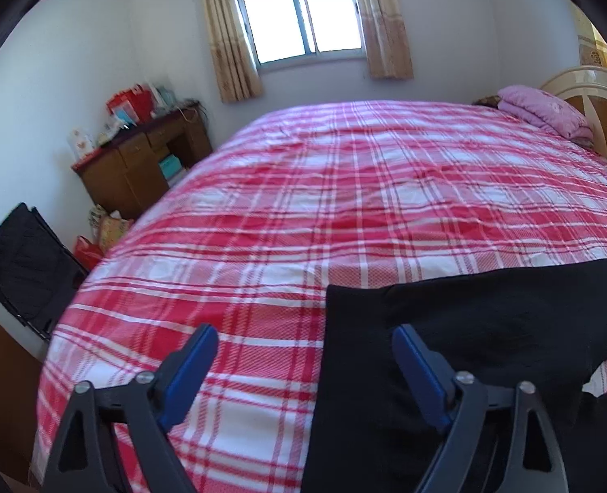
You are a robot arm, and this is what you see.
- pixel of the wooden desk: column 145, row 160
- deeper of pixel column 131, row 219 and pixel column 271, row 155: Pixel column 131, row 219
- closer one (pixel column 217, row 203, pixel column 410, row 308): Pixel column 410, row 308
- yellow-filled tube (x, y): Not in frame
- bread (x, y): Bread not found
